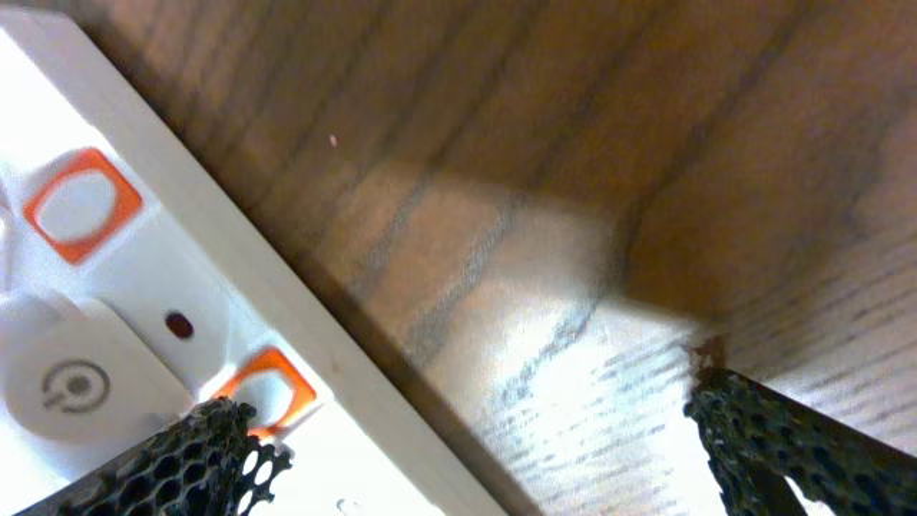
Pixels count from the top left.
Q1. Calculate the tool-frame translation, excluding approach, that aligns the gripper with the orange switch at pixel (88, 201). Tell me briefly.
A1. It's 7.4 cm to the left and 4.3 cm up.

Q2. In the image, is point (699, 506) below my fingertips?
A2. Yes.

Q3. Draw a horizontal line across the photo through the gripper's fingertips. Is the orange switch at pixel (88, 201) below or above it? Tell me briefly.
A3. The orange switch at pixel (88, 201) appears above the gripper's fingertips in the photo.

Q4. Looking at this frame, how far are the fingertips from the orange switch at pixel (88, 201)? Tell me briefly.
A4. approx 8.7 cm

